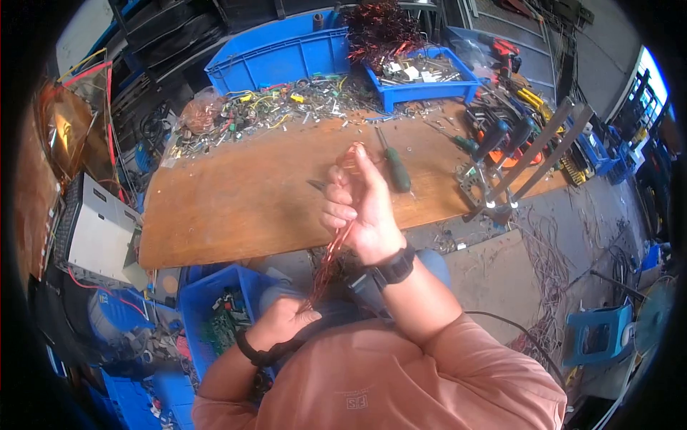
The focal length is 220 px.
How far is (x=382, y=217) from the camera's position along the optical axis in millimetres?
255

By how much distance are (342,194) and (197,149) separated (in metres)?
0.613

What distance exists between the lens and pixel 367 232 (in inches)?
10.09

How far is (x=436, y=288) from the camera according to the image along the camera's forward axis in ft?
0.922

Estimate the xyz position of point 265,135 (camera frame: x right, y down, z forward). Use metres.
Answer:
(-0.234, -0.206, 0.554)

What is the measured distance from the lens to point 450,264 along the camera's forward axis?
1.022 meters

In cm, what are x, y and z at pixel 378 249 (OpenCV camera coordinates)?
(3.4, 4.7, 25.9)

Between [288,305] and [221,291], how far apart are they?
84.4 centimetres

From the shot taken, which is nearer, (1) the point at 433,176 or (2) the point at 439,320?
(2) the point at 439,320

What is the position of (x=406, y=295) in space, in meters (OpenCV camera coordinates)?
(0.075, 0.112, 0.270)

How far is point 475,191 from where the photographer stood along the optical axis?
42.2cm

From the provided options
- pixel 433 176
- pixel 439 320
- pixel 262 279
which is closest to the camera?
pixel 439 320

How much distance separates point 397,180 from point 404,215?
0.075m

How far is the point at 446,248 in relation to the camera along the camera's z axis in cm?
108.9

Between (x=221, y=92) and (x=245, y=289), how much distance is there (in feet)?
2.308

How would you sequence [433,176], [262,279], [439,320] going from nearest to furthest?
1. [439,320]
2. [433,176]
3. [262,279]

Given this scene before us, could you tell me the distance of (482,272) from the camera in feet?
3.218

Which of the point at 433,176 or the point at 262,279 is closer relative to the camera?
the point at 433,176

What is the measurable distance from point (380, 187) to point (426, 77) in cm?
42.6

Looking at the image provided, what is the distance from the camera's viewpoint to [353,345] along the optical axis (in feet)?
0.959

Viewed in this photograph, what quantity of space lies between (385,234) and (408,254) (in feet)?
0.141

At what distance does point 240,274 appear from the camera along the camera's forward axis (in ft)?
2.378
